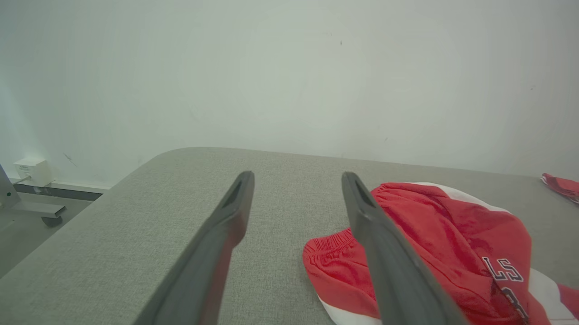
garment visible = yep
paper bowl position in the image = paper bowl not found
